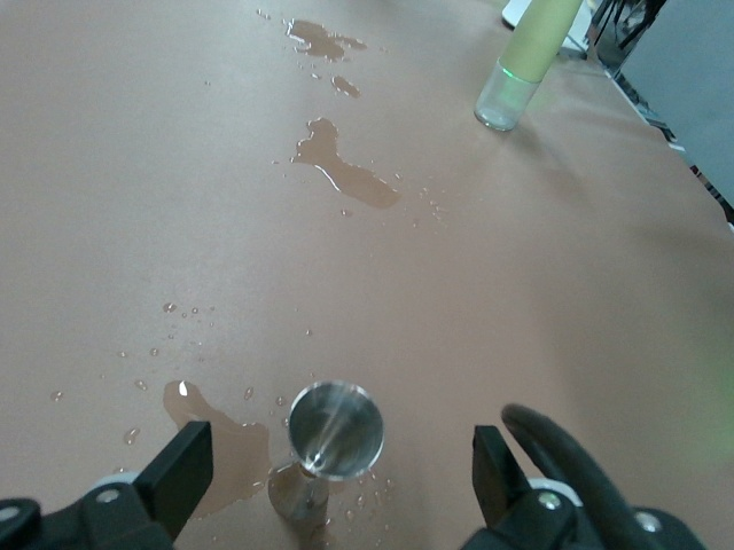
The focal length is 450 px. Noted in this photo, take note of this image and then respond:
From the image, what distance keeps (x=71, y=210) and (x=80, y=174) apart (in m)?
0.048

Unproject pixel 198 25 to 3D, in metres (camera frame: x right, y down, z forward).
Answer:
(-0.252, -0.373, 0.646)

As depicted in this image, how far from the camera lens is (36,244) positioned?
1.176ft

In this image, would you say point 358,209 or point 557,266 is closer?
point 358,209

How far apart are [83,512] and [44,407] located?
9.57 inches

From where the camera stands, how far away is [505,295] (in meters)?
0.475

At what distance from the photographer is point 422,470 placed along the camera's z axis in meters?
0.334

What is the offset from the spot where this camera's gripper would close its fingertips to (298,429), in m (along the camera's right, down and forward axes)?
(-0.026, 0.013, 0.060)

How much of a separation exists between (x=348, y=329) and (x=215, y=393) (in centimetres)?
12.3

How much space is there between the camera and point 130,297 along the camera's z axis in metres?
0.353

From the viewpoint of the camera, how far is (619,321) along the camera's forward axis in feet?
1.642

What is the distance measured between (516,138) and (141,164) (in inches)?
21.34

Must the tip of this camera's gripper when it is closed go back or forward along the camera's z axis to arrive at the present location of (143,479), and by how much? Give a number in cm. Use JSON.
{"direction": "back", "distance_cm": 4.8}

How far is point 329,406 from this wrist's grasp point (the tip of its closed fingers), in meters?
0.068

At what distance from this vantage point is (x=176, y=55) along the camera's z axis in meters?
0.583

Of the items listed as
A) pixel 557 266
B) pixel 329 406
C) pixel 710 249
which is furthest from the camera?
pixel 710 249

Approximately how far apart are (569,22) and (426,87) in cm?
22.5

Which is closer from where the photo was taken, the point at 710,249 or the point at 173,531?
the point at 173,531

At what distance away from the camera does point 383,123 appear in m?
0.619

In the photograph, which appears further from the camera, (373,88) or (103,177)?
(373,88)

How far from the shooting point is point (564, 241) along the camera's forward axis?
0.567 metres

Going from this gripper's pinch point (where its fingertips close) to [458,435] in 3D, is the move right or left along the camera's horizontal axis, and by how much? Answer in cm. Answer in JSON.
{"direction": "right", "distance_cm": 8.1}

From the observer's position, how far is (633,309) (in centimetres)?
52.0

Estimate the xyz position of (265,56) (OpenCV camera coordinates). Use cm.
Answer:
(-15.3, -32.5, 64.3)

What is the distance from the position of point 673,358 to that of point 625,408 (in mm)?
116

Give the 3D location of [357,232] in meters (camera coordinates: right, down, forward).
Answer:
(-0.014, -0.051, 0.471)

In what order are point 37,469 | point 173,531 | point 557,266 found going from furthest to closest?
point 557,266
point 37,469
point 173,531
